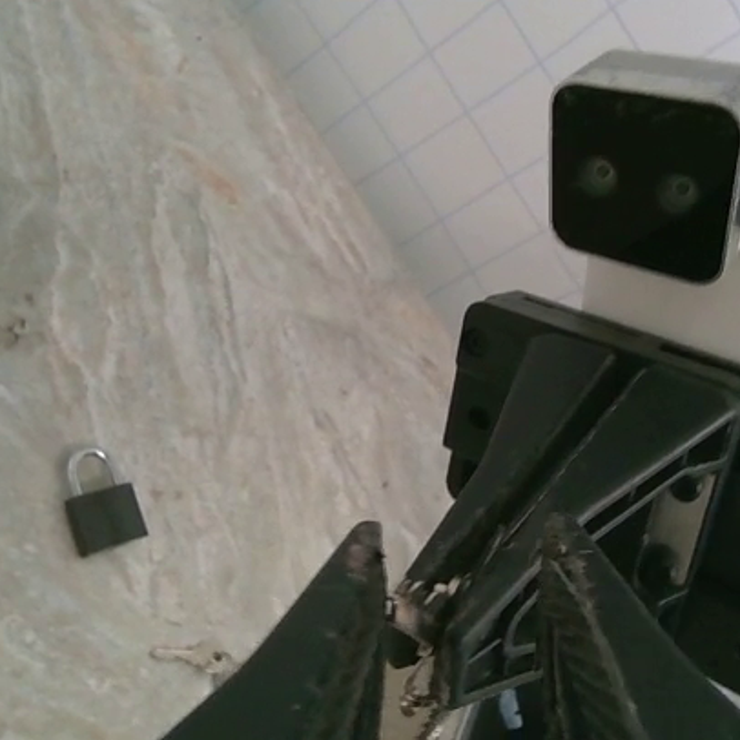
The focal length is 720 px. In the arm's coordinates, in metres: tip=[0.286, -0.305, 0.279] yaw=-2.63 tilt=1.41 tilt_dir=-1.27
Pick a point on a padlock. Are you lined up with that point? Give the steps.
Padlock: at (104, 503)
Where the gripper would land, going straight down: left of the picture
Error right in the picture ≈ 0.058 m
Error up in the picture ≈ 0.137 m
Picture right, in the arm's axes = (cos(yaw), sin(yaw)) = (cos(-2.63), sin(-2.63)) = (-0.872, -0.490)
Picture up, in the arm's axes = (-sin(yaw), cos(yaw)) = (0.490, -0.872)
Move = error right × picture right + error up × picture up = 0.058 × (-0.872, -0.490) + 0.137 × (0.490, -0.872) = (0.017, -0.148) m
Target = tip + move = (0.286, -0.305) + (0.017, -0.148) = (0.303, -0.453) m
Distance to move = √(0.017² + (-0.148)²) = 0.149 m
Lined up (within 0.02 m)? 0.149 ≥ 0.02, so no
